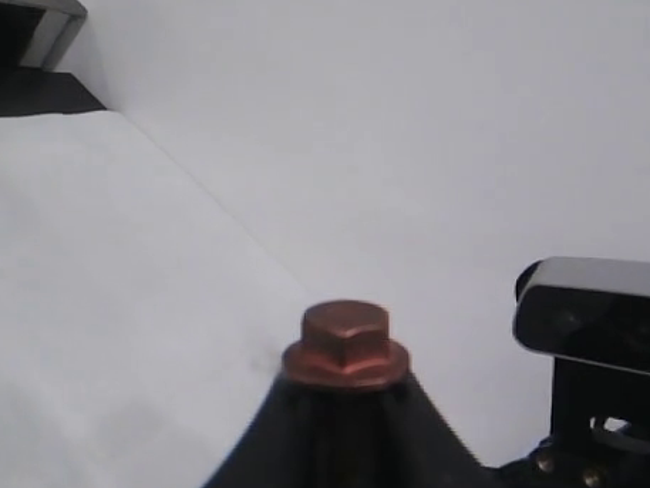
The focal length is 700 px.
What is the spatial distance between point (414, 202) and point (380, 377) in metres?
0.500

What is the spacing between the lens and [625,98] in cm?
51.2

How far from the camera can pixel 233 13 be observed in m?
0.620

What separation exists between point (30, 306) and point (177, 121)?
0.268 m

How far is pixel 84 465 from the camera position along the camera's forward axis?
0.406 m

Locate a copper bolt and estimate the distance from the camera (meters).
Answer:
[346,343], 0.105 meters

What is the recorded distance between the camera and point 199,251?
62.0 cm

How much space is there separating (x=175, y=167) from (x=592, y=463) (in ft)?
1.879

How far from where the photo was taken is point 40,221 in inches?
20.67

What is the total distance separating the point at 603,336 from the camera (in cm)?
19.6

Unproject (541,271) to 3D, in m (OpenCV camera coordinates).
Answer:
(0.067, 0.008, 0.217)

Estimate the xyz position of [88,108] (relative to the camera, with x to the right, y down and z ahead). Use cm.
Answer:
(-22.9, -13.2, 68.7)

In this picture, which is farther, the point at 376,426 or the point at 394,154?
the point at 394,154

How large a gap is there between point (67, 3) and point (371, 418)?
26.47 inches

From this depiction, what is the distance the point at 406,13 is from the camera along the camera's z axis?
0.559 meters

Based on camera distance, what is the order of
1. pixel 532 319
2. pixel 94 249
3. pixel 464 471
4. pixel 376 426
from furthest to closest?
pixel 94 249, pixel 532 319, pixel 376 426, pixel 464 471

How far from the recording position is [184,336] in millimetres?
531

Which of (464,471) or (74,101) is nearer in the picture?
(464,471)
